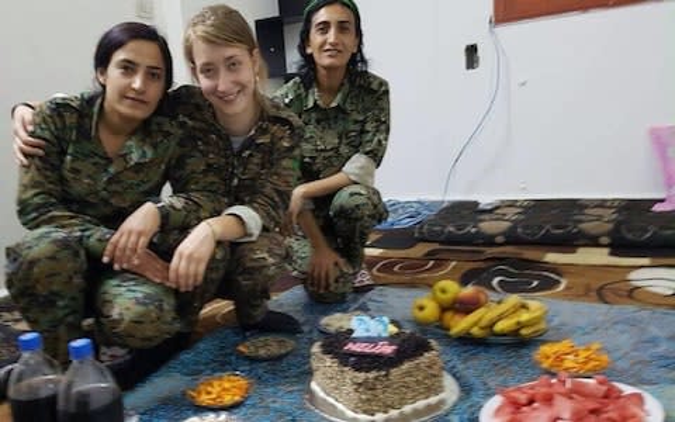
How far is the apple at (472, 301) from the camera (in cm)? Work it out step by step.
Edges: (453, 301), (488, 301)
Real span ~ 8.2 cm
Span in pixels = 488 - 453 = 35 px
Focal length ~ 630 px
Distance = focal length * real span / span in pixels = 630 * 8.2 / 35 = 147.6 cm
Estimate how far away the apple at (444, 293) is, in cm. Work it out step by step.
Edges: (454, 280), (439, 305)
Real span ~ 6.9 cm
Span in pixels = sqrt((454 - 439)**2 + (305 - 280)**2) = 29 px
Distance = focal length * real span / span in pixels = 630 * 6.9 / 29 = 149.9 cm
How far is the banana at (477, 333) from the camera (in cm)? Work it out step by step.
Edges: (468, 331), (490, 335)
Real span ~ 5.0 cm
Span in pixels = sqrt((490 - 468)**2 + (335 - 331)**2) = 22 px
Distance = focal length * real span / span in pixels = 630 * 5.0 / 22 = 143.2 cm
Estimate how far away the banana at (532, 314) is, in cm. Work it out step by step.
Edges: (520, 313), (546, 313)
Real span ~ 5.7 cm
Span in pixels = 546 - 520 = 26 px
Distance = focal length * real span / span in pixels = 630 * 5.7 / 26 = 138.1 cm
